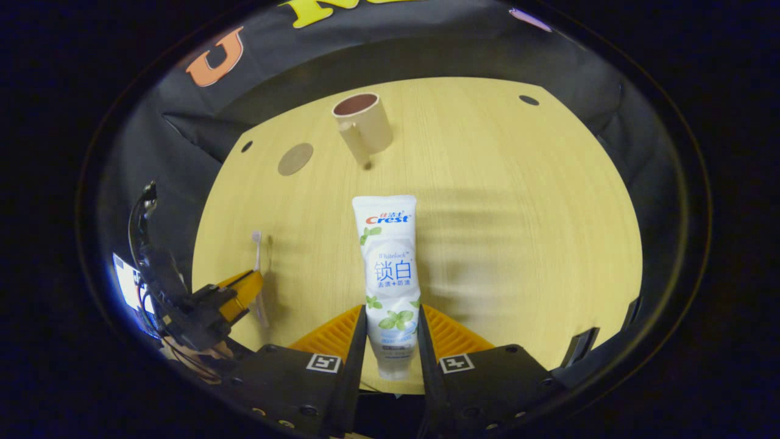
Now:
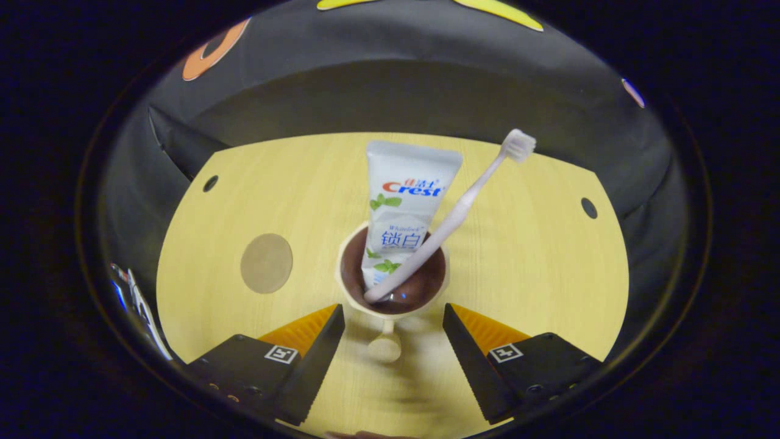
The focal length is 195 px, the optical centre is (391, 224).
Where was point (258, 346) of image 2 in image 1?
on the gripper
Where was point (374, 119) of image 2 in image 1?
hidden
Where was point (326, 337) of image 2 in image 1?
on the gripper
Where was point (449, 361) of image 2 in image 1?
hidden
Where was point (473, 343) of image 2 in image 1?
on the gripper
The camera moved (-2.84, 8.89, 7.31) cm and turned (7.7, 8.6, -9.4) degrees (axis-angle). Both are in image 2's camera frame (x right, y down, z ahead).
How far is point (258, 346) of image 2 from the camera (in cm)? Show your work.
In image 1: it moves with the camera, so can't triangulate
Estimated depth ≈ 6.2 cm
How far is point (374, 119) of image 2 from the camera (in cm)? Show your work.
In image 1: hidden, so can't triangulate
Estimated depth ≈ 32.6 cm
